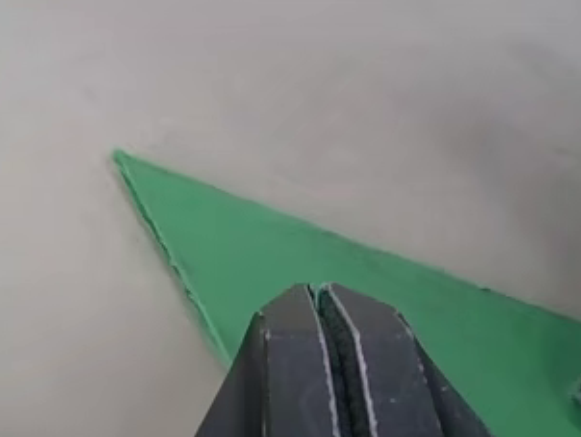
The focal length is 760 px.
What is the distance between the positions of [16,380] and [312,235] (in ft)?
0.200

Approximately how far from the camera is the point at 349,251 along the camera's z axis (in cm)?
14.7

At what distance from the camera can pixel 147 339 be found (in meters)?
0.126

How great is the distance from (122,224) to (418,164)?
0.066 m

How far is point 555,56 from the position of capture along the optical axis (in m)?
0.202

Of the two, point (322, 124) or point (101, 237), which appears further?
point (322, 124)

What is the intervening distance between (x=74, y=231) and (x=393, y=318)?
76mm

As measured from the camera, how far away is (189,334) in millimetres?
128

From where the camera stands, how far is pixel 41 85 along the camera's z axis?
159 mm

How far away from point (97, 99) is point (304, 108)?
0.045 meters

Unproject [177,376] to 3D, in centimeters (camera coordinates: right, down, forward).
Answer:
(-1.8, 2.6, 12.3)

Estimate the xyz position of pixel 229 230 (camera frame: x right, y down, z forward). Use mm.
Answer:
(-12, 2, 145)

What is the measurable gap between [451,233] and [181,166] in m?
0.056

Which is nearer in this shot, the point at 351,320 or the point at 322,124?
the point at 351,320

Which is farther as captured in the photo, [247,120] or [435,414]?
[247,120]

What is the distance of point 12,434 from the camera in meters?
0.111

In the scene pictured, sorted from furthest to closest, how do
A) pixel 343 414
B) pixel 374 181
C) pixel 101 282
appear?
pixel 374 181 → pixel 101 282 → pixel 343 414

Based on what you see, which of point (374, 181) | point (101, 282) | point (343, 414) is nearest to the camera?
point (343, 414)

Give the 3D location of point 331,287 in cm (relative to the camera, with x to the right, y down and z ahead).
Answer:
(0.5, 0.8, 8.8)

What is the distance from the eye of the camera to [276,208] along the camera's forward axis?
15.0 centimetres

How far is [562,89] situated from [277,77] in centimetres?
7.3

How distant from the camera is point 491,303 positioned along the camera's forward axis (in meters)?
0.145

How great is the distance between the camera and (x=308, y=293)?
0.298 feet
